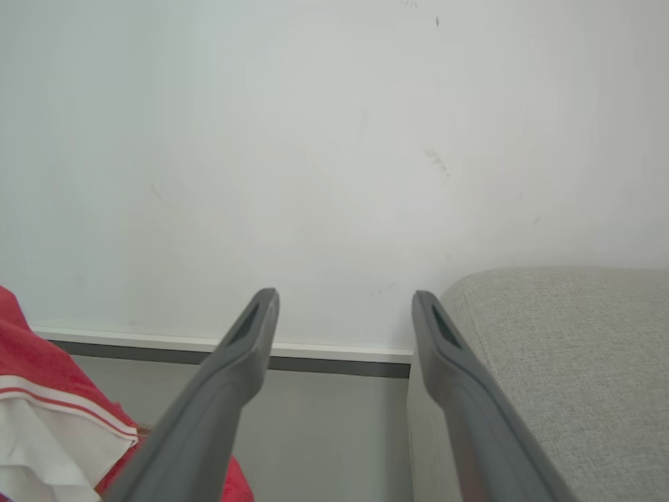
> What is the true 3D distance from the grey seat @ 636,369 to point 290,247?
46.8 cm
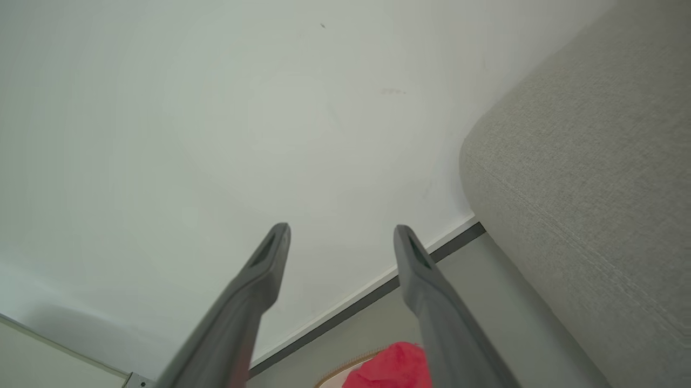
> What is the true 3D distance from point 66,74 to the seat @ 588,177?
80.5 cm
